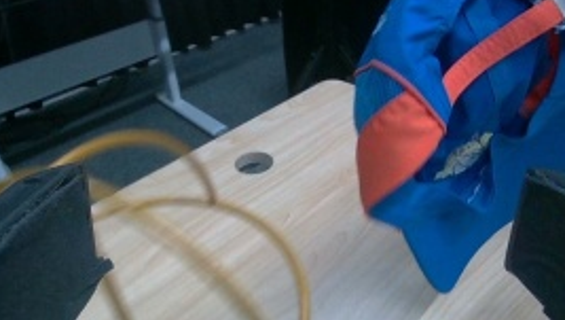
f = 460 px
Checking: how far is the cap at <466, 128> from my camera right now, in inches? Digits only. Answer: 11.1
Need the closer of pixel <381, 98> and the stand at <233, 234> to the camera. Answer: pixel <381, 98>
Of the two, pixel <375, 172> and pixel <297, 34>, which is closest to the camera? Answer: pixel <375, 172>
The cap at <466, 128> is how far from the stand at <233, 234>, in inches? Digits only. Answer: 11.0
What distance separates pixel <381, 98> from pixel <375, 172>, in inches? Digits only. Answer: 1.6
